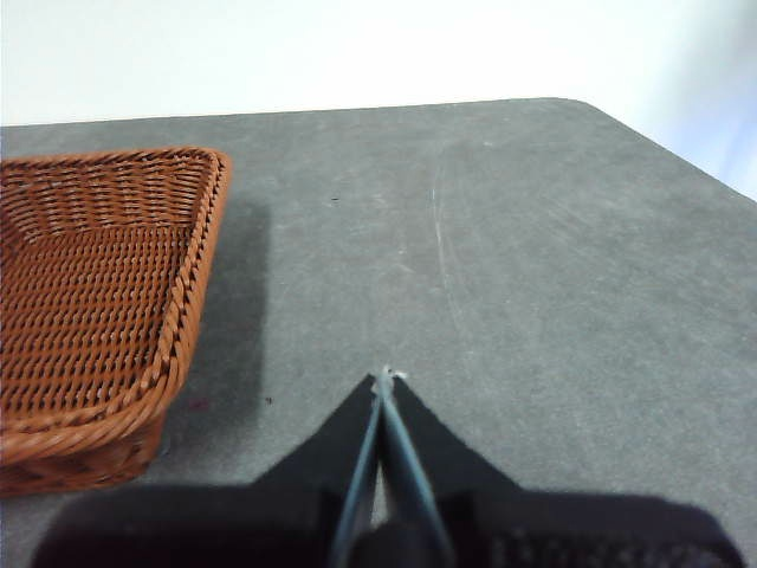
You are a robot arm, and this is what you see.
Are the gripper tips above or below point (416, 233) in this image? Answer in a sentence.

The gripper tips appear below point (416, 233) in the image.

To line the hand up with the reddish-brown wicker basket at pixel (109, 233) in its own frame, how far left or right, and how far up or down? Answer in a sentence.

Move 8.3 inches left and 1.6 inches down.

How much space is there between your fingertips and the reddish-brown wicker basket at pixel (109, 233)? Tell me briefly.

Roughly 13.9 inches.

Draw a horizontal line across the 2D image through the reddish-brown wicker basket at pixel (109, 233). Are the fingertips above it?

No.

